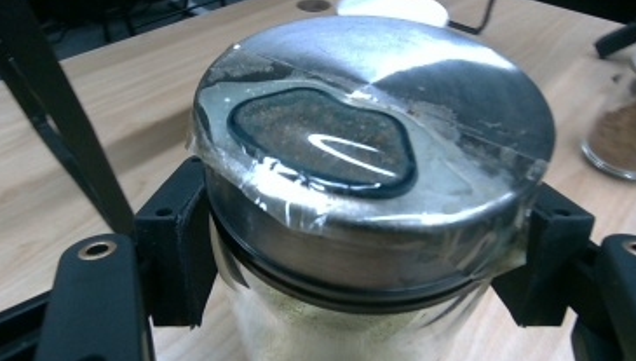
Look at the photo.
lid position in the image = <372, 138>
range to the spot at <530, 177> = 6.6 cm
